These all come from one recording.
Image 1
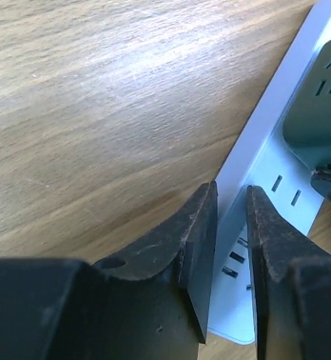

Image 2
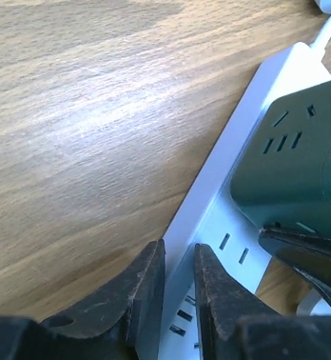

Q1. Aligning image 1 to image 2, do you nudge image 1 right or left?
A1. left

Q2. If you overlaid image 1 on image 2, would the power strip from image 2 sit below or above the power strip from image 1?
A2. below

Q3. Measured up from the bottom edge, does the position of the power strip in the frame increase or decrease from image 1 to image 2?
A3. decrease

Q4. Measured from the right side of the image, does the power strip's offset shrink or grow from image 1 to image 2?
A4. grow

